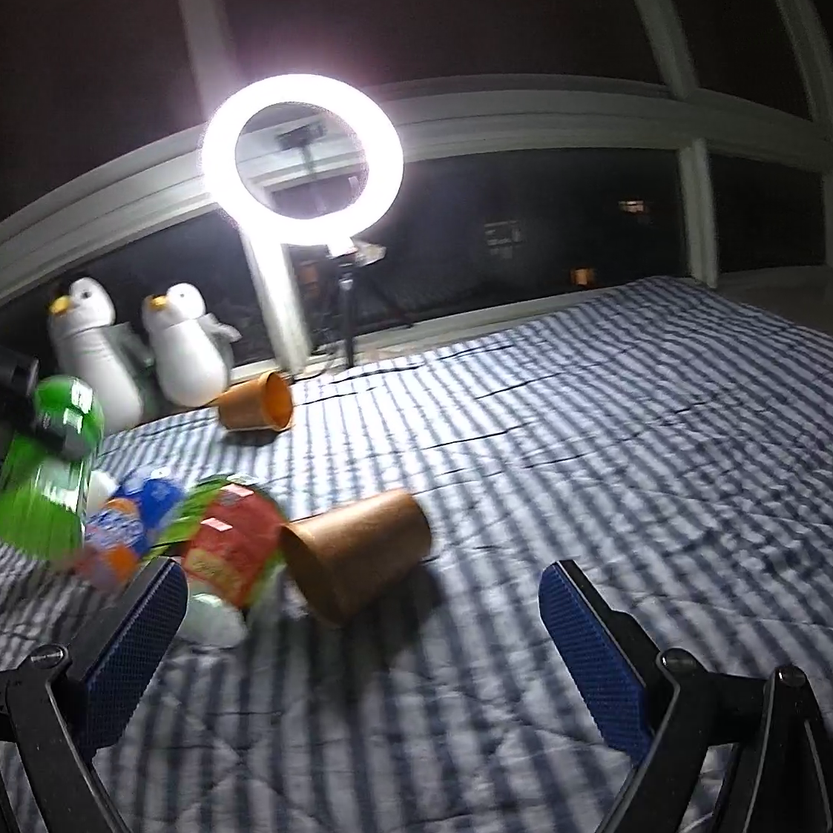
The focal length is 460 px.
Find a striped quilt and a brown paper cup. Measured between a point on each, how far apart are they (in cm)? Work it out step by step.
Striped quilt: at (748, 486), depth ≈ 26.1 cm
Brown paper cup: at (344, 556), depth ≈ 24.8 cm
Difference across the image ≈ 31.4 cm
Depth difference = 26.1 - 24.8 = 1.3 cm
Total distance = √(difference across the image² + depth difference²) = √(31.4² + 1.3²) = 31.4 cm
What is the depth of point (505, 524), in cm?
31.4
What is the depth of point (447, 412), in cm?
49.0
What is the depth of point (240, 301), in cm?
75.2
